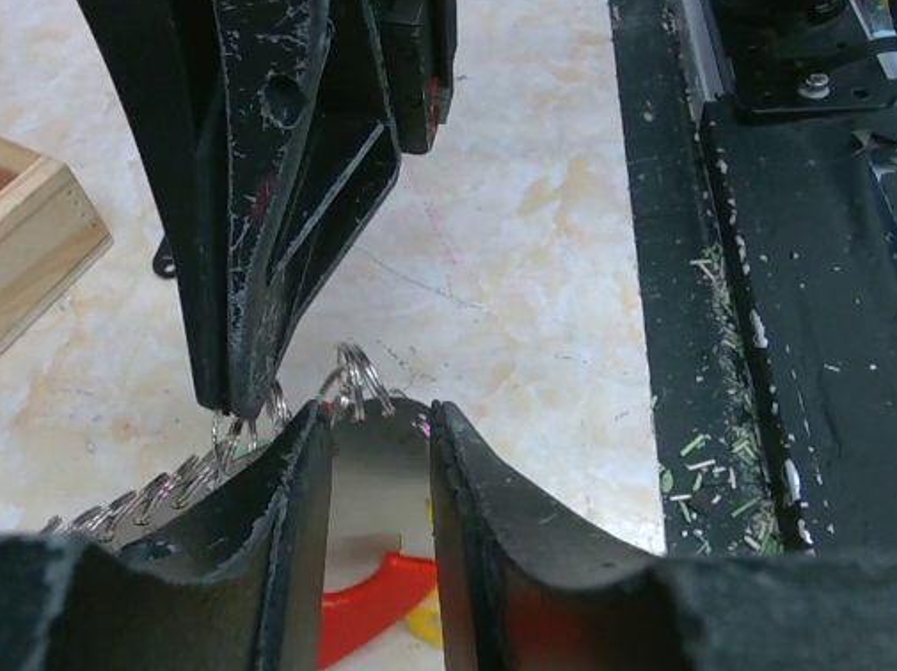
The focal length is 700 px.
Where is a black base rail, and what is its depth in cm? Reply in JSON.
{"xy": [794, 260], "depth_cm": 28.5}
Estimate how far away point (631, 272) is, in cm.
29.6
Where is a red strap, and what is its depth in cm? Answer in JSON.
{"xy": [372, 597], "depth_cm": 21.2}
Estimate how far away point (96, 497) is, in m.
0.268
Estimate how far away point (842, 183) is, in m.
0.303
